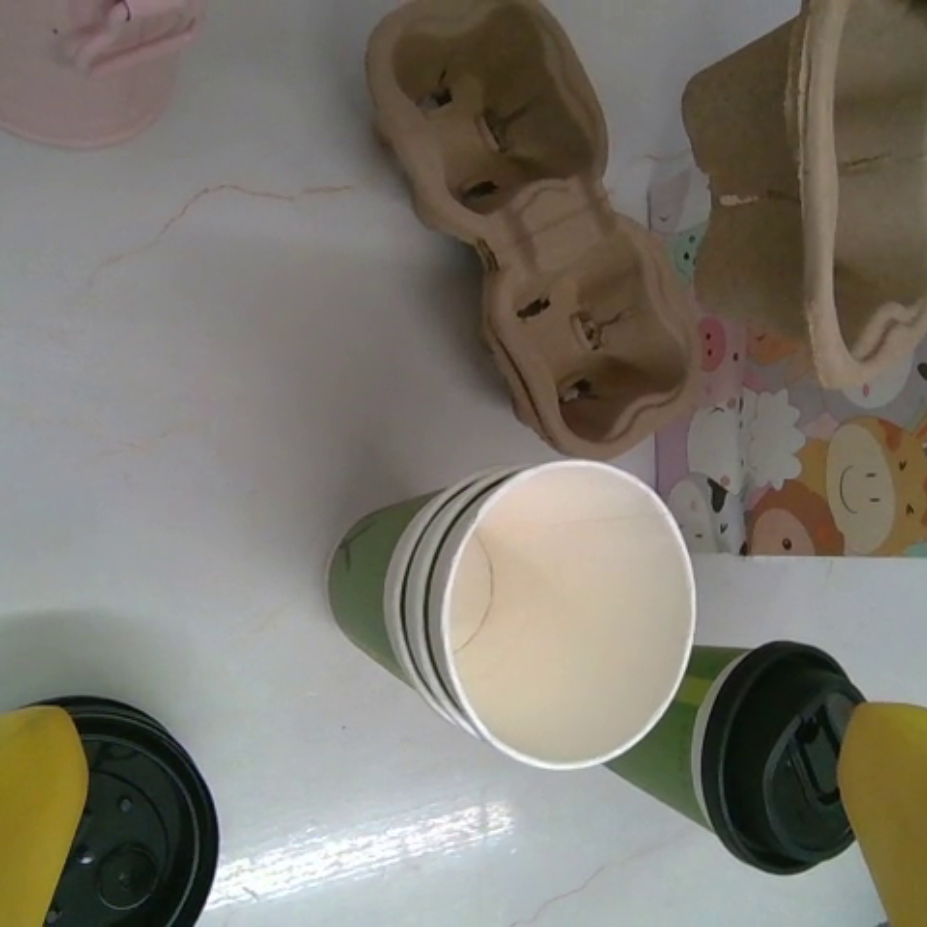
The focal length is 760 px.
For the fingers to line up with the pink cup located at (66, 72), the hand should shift 126 mm to the left.
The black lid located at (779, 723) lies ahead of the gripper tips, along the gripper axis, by 140 mm.
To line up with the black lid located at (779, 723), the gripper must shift right.
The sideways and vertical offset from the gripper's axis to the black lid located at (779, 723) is 120 mm to the right and 135 mm down.
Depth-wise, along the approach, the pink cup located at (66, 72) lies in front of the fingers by 204 mm.
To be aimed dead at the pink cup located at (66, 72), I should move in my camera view up.
